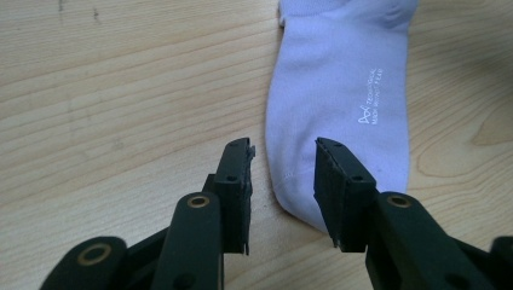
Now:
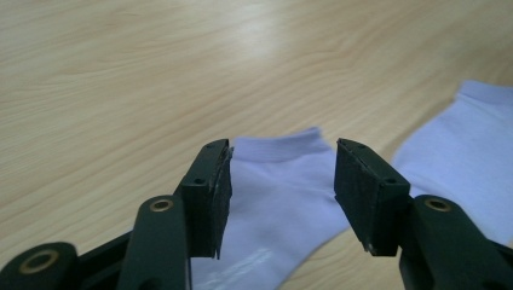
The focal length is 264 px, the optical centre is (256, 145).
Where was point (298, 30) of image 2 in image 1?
out of view
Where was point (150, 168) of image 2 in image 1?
[259, 55]
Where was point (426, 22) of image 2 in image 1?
out of view
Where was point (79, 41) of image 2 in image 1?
out of view
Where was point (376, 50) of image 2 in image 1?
out of view
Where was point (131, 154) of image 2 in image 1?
[238, 38]
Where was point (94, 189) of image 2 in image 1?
[200, 62]
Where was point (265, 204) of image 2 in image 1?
[387, 112]
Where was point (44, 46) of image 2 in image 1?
out of view
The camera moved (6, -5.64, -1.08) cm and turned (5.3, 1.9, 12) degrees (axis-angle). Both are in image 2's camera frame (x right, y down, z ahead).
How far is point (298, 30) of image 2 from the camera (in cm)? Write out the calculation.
In image 1: out of view, so can't triangulate
Depth ≈ 26.4 cm
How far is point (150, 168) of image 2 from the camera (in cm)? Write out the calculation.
In image 1: (259, 55)
Lens distortion: small
With the camera's turn undone = (259, 55) rotated by (-5.3, -1.9, -12) degrees = (235, 83)
Parallax in x = 235 - 150 = 85 px
Pixels from centre = 235 - 256 = -21 px
Depth = (focal length · move right - pixels from centre · move ahead) / parallax = (264 · 6 - (-21) · (-1.08)) / 85 = (1584 - 22.68) / 85 = 1561.32 / 85 = 18.4 cm
